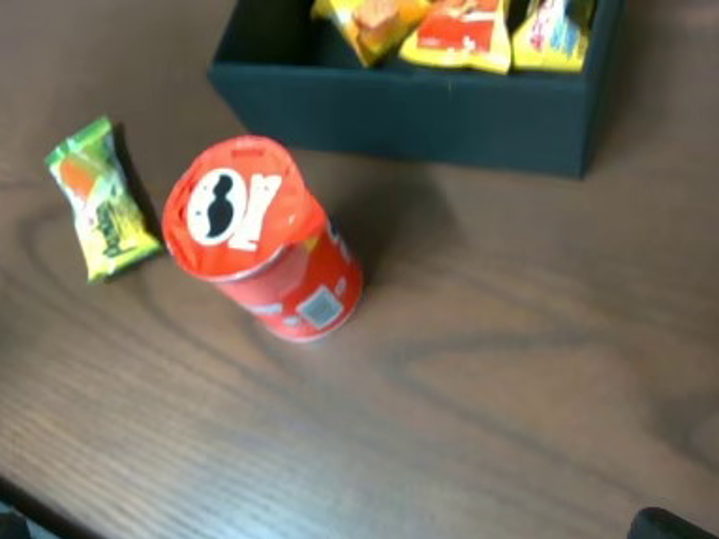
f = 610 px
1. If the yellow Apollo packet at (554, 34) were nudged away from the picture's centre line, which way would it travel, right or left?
right
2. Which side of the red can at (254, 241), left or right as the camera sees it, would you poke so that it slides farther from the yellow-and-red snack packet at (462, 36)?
right
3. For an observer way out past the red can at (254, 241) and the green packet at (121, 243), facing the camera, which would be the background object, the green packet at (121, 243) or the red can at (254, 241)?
the red can
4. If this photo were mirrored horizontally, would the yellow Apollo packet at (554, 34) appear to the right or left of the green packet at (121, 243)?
left
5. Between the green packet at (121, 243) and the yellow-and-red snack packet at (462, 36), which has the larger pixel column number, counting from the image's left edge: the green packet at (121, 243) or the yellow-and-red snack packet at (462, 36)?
the yellow-and-red snack packet
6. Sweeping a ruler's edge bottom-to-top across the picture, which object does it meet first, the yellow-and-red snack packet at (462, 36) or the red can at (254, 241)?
the red can
